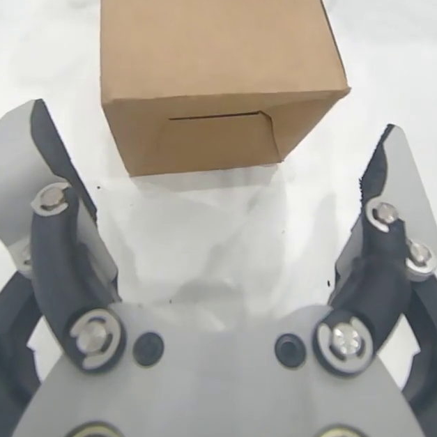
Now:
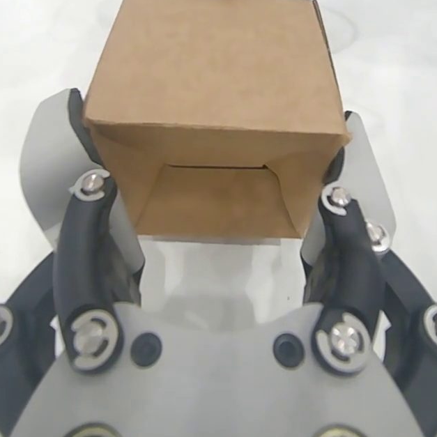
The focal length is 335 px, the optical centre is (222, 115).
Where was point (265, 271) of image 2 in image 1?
[264, 207]
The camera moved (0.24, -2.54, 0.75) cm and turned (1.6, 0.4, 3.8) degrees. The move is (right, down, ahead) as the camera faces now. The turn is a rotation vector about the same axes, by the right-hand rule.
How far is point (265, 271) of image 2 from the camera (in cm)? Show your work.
In image 1: (264, 207)
Lens distortion: small
With the camera's turn undone = (264, 207) rotated by (-1.6, -0.4, -3.8) degrees = (268, 214)
Shift in y = 214 − 271 = -57 px
Pixels from centre = 214 − 115 = 99 px
Depth = (focal length × move down − pixels from centre × move ahead) / shift = (335 × (-2.54) − 99 × 0.75) / (-57) = (-850.9 − 74.25) / (-57) = -925.15 / (-57) = 16.2 cm
